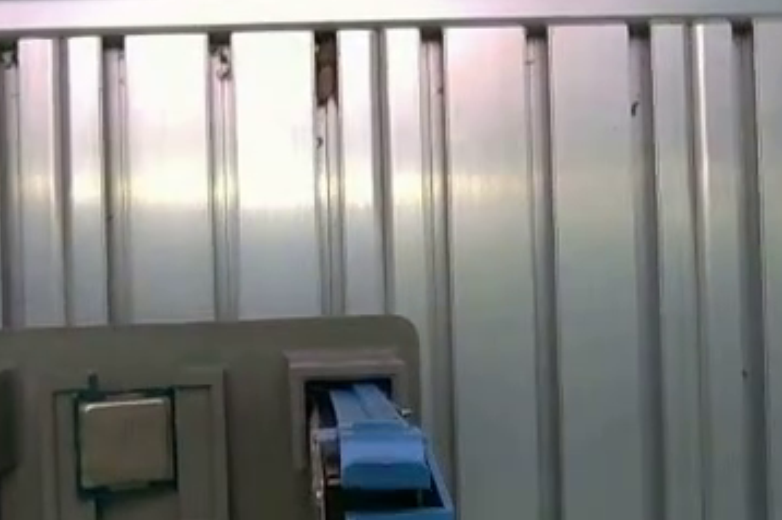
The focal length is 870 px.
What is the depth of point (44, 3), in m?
0.33
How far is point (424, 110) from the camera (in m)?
0.33
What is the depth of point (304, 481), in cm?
31.5
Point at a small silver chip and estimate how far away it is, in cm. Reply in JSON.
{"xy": [123, 433], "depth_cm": 30.7}
